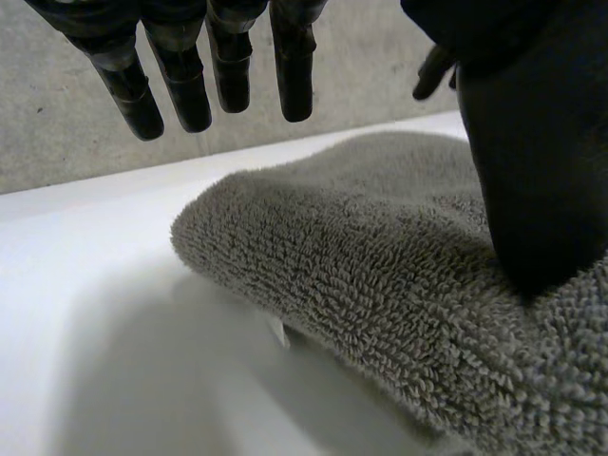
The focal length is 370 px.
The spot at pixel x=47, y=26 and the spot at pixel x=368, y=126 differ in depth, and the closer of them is the spot at pixel x=47, y=26.
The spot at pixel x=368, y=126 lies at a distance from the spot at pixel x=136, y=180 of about 46.4 cm.
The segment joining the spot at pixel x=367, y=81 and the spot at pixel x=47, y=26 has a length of 52.1 cm.
